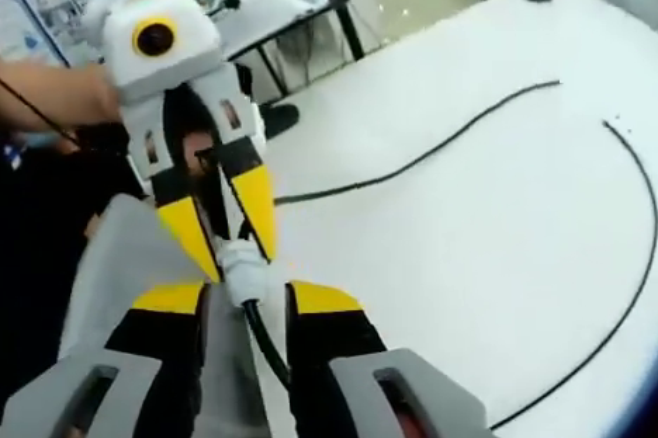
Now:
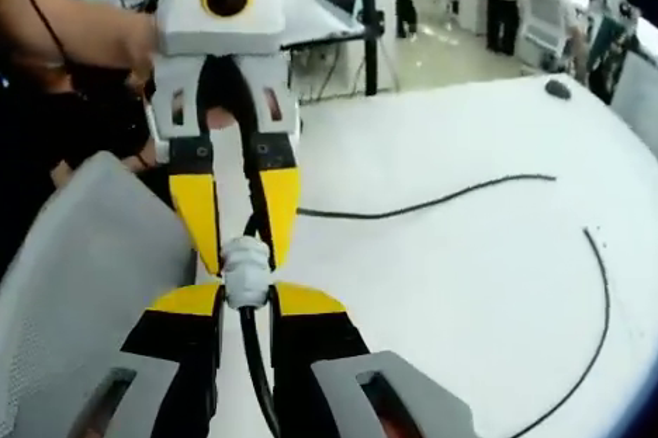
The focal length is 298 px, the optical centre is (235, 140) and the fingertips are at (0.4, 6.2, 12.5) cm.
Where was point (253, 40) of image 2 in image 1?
[195, 63]
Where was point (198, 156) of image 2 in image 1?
[178, 184]
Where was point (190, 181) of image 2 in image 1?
[174, 208]
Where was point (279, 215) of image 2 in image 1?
[258, 212]
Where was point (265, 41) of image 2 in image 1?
[205, 61]
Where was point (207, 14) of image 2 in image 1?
[144, 58]
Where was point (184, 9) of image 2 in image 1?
[125, 60]
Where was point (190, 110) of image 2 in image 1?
[161, 146]
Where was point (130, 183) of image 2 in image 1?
[150, 216]
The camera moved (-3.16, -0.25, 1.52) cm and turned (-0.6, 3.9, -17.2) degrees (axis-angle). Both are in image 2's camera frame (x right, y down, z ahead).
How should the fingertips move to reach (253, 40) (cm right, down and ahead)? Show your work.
Match in image 1: (195, 63)
Lens distortion: small
Corrected for the turn = (195, 63) rotated by (0.6, -3.9, 17.2) degrees = (200, 47)
Parallax in x = 200 - 253 = -53 px
Pixels from centre = 200 - 235 = -35 px
Depth = (focal length × move right - pixels from centre × move ahead) / parallax = (298 × (-3.16) - (-35) × 1.52) / (-53) = (-941.68 - (-53.2)) / (-53) = -888.48 / (-53) = 16.8 cm
Right of the camera ≈ 1.1 cm
Down from the camera ≈ -5.9 cm
Offset = (right, down, depth) - fingertips = (1.1, -5.9, 16.8) - (0.4, 6.2, 12.5) = (0.7, -12.1, 4.3) cm
Between the fingers? no
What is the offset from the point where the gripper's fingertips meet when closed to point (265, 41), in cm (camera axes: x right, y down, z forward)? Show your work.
Match in image 1: (205, 61)
Lens distortion: small
Corrected for the turn = (205, 61) rotated by (0.6, -3.9, 17.2) degrees = (210, 49)
Parallax in x = 210 - 265 = -55 px
Pixels from centre = 210 - 235 = -25 px
Depth = (focal length × move right - pixels from centre × move ahead) / parallax = (298 × (-3.16) - (-25) × 1.52) / (-55) = (-941.68 - (-38)) / (-55) = -903.68 / (-55) = 16.4 cm
Right of the camera ≈ 1.7 cm
Down from the camera ≈ -5.7 cm
Offset = (right, down, depth) - fingertips = (1.7, -5.7, 16.4) - (0.4, 6.2, 12.5) = (1.3, -11.9, 3.9) cm
Between the fingers? no
